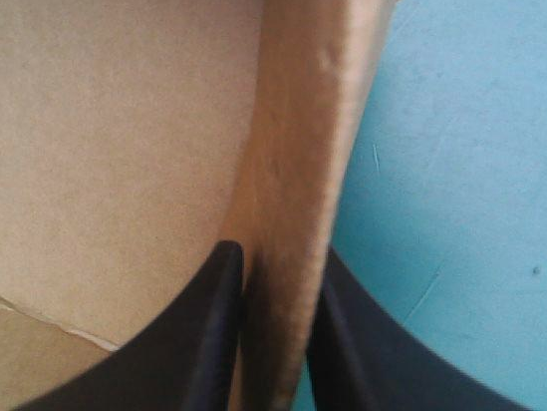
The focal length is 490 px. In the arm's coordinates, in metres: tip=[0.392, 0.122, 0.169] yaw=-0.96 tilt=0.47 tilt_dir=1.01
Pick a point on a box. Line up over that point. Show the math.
Box: pixel (159, 89)
Going straight down, the gripper lands at: (310, 237)
Offset right in the image ≈ -0.056 m
Offset up in the image ≈ 0.058 m
Image right, in the arm's axes = (cos(yaw), sin(yaw)) = (cos(-0.96), sin(-0.96)) = (0.574, -0.819)
Image up, in the arm's axes = (-sin(yaw), cos(yaw)) = (0.819, 0.574)
Move = offset right · image right + offset up · image up = -0.056 · (0.574, -0.819) + 0.058 · (0.819, 0.574) = (0.015, 0.079) m
Target = tip + move = (0.392, 0.122) + (0.015, 0.079) = (0.407, 0.201) m
Length of the move = √(0.015² + 0.079²) = 0.080 m
Lined up before the move (within 0.02 m)? 0.080 ≥ 0.02, so no
